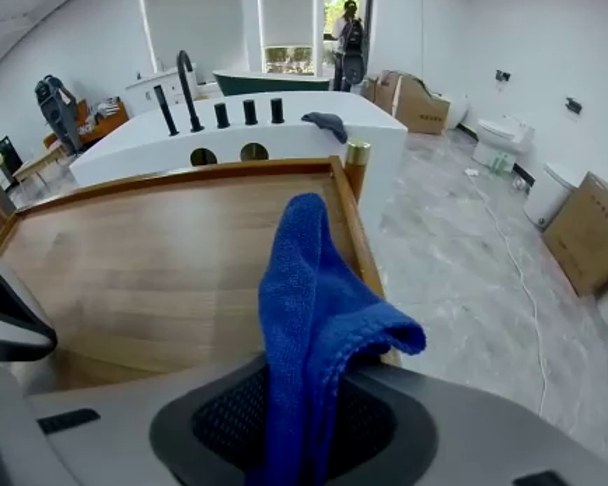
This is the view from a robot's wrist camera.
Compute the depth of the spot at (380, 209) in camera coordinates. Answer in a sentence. Measured from the camera, the spot at (380, 209) is 1006 millimeters away.
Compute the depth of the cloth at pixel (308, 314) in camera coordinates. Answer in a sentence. Measured from the camera, the cloth at pixel (308, 314) is 96 millimeters away.
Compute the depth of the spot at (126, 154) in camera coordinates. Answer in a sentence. Measured from the camera, the spot at (126, 154) is 675 millimeters away.
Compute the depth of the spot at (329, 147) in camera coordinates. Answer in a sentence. Measured from the camera, the spot at (329, 147) is 766 millimeters away.
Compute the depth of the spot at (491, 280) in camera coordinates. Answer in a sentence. Measured from the camera, the spot at (491, 280) is 935 millimeters away.
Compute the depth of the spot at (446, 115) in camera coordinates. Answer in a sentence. Measured from the camera, the spot at (446, 115) is 2301 millimeters away.
